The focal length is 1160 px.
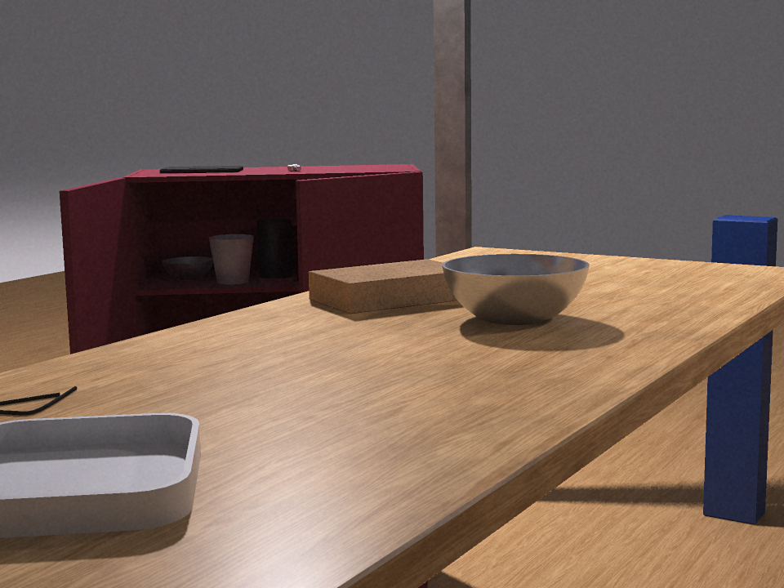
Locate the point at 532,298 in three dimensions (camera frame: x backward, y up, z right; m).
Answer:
(-1.119, -0.004, 0.136)

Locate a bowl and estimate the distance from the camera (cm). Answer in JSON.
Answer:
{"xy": [515, 291], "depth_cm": 111.5}

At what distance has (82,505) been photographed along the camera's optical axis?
2.061 feet

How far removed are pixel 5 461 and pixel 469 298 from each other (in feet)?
1.720

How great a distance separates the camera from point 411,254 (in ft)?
7.069

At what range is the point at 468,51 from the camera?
269.3 cm

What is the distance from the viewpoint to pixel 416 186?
7.026 ft

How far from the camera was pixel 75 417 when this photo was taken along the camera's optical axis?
0.776m

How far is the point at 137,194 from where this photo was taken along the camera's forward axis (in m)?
2.229

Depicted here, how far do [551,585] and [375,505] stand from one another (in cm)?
180.0

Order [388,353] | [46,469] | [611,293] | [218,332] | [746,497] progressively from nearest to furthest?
1. [46,469]
2. [388,353]
3. [218,332]
4. [611,293]
5. [746,497]

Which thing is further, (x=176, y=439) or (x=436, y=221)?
(x=436, y=221)

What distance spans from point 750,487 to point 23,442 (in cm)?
220.1

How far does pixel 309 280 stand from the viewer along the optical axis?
130.8cm

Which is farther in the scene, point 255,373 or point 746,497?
point 746,497

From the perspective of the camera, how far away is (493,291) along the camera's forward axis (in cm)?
112.0

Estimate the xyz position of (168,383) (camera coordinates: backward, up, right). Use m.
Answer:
(-0.951, -0.074, -0.184)

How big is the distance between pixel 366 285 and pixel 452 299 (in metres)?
0.112
